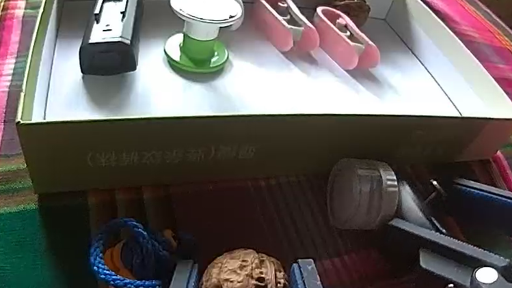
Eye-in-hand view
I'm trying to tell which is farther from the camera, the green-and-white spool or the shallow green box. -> the green-and-white spool
